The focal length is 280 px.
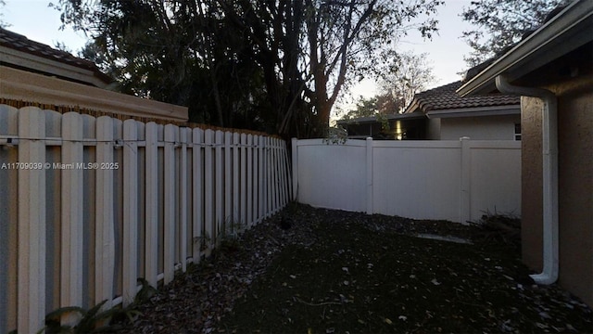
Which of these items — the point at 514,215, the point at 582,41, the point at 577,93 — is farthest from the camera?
the point at 514,215

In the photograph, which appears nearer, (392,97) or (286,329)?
(286,329)

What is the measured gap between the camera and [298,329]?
6.81ft

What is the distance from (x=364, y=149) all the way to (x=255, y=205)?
2472 mm

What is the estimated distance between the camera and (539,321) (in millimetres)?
2199

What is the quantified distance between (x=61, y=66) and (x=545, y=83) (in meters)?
7.31

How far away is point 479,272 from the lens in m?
3.07

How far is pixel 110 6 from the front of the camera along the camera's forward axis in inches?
207

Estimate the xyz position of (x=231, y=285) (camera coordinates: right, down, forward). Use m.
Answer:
(-0.62, 1.13, 2.71)

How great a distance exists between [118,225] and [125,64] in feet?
18.4

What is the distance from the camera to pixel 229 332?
6.63ft

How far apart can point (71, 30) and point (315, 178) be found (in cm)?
555

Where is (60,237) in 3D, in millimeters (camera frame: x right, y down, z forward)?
(-1500, 445, 1809)

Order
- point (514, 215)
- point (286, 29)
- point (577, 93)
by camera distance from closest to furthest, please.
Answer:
1. point (577, 93)
2. point (514, 215)
3. point (286, 29)

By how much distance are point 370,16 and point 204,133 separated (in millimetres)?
4924

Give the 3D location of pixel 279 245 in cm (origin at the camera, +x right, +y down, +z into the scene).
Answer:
(-23, 105, 383)

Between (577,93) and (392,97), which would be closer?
(577,93)

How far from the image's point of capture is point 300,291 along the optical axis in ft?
8.59

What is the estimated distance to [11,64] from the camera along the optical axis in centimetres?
439

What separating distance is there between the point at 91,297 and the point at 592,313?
12.7 ft

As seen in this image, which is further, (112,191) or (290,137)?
(290,137)

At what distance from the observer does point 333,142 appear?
19.0 ft

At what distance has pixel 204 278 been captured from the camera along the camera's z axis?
2.80 m
